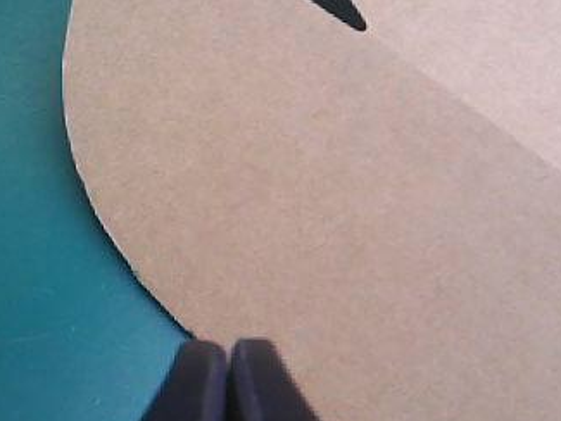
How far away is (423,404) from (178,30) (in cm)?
14.1

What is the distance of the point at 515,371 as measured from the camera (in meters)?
0.230

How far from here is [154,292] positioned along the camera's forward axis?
256 millimetres

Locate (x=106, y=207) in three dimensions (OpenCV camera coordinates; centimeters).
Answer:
(-5.5, -0.1, 26.4)

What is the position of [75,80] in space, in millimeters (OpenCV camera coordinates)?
(-70, -44, 283)

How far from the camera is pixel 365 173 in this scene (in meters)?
0.253

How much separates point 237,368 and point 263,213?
149mm

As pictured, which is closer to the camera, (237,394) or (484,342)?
(237,394)

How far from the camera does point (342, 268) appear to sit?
0.809ft

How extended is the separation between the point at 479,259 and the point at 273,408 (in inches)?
5.96

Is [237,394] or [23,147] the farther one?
[23,147]

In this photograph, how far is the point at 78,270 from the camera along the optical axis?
25.6cm

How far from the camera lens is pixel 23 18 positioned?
304 mm

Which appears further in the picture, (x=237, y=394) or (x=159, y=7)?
(x=159, y=7)

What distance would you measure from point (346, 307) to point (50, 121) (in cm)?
11.8

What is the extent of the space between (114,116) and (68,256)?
0.050 meters

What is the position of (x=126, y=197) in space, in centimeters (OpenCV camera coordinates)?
(-4.8, -0.4, 26.2)

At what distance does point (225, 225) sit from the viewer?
257 mm

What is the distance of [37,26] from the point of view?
0.303 metres

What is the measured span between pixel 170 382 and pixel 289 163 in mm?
159

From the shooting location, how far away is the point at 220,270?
0.831 ft
